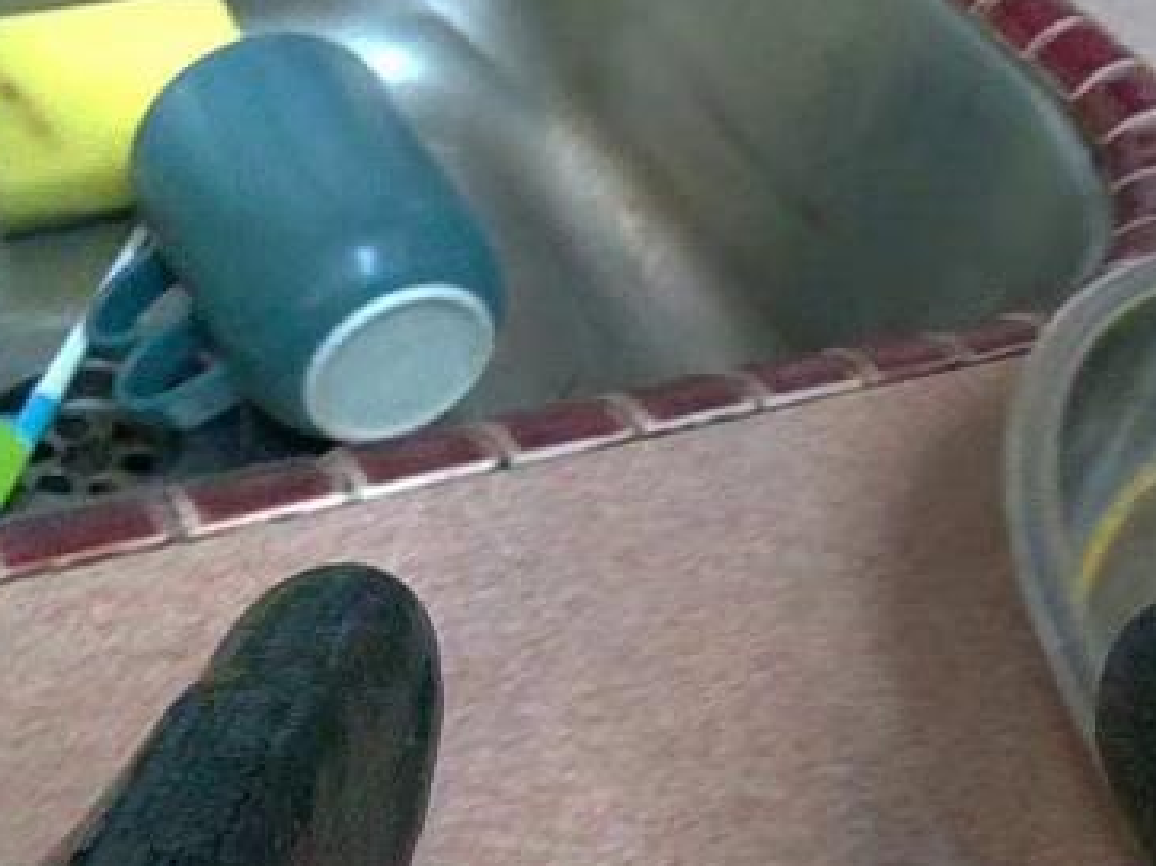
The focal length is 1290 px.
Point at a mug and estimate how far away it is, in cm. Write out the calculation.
Pixel: (330, 257)
Opposite edges: (149, 222), (489, 250)
Apparent size = sqrt((489 - 149)^2 + (250 - 222)^2) = 341 px
Actual size: about 9.3 cm
Depth = focal length * actual size / apparent size = 1290 * 9.3 / 341 = 35.2 cm
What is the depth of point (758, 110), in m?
0.382
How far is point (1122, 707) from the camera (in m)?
0.102
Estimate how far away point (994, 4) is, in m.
0.311
